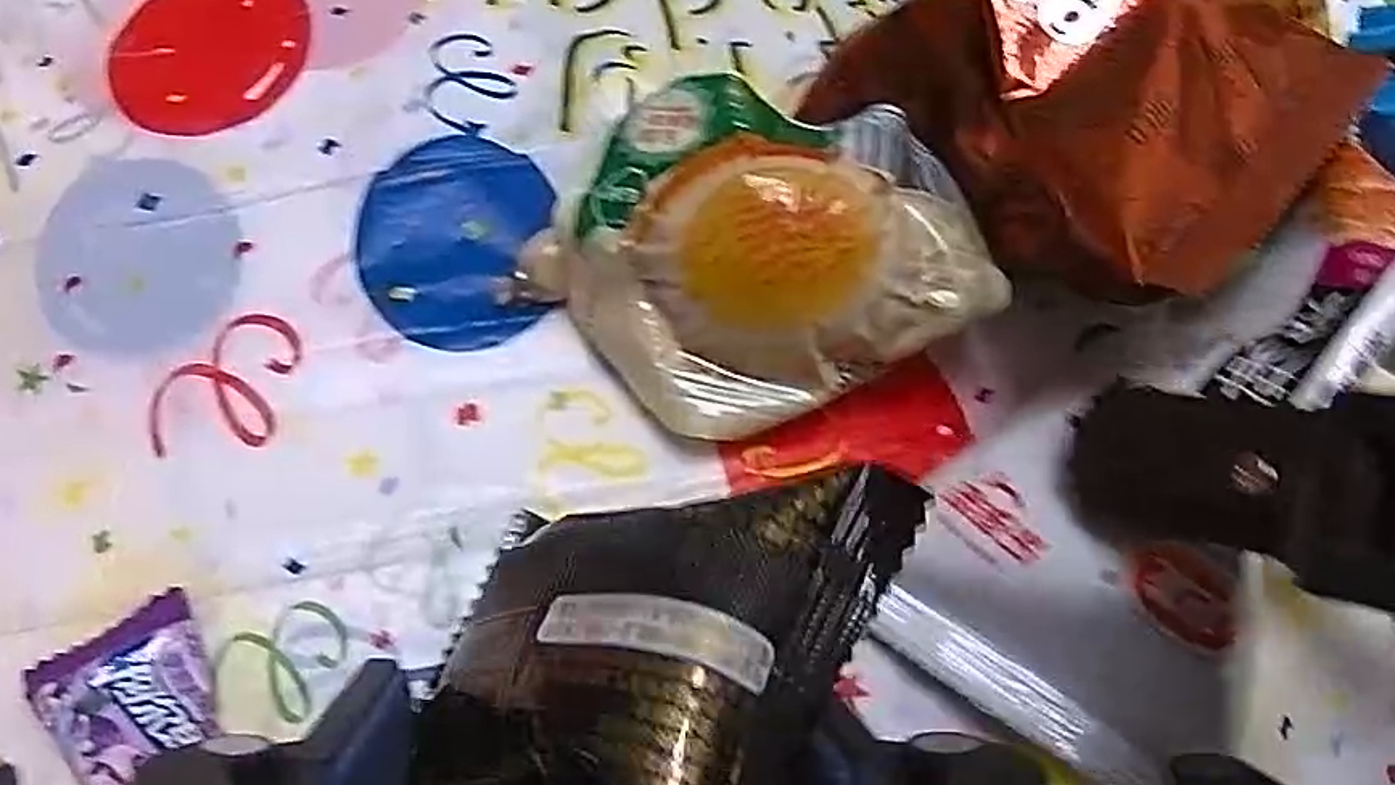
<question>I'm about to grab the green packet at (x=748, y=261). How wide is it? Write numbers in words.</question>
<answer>Six centimetres.</answer>
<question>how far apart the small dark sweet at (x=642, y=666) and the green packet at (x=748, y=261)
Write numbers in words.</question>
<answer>Eight centimetres.</answer>
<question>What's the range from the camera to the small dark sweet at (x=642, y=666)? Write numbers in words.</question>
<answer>Twelve centimetres.</answer>
